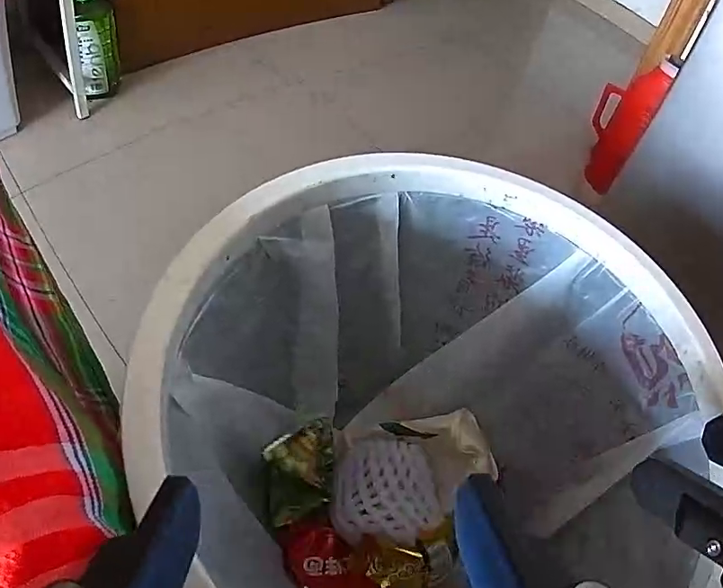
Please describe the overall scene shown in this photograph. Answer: The view looks down into a round white bin fitted with a translucent liner, which holds several discarded wrappers and a white foam net. The bin stands on a tiled floor, with red and plaid fabric to the left and a red container with a handle at the upper right. Parts of a dark gripper are visible along the lower edge.
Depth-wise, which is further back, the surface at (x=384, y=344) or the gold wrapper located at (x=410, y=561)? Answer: the surface at (x=384, y=344)
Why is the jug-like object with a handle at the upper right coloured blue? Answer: It is red, not blue.
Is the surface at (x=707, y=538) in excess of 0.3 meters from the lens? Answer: no
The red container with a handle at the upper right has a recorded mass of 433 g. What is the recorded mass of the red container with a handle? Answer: The recorded mass of the red container is 433 g.
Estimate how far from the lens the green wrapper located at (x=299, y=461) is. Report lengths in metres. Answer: 0.285 meters
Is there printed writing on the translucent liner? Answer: Yes, there is.
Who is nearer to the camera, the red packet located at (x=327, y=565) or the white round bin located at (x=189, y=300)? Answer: the white round bin
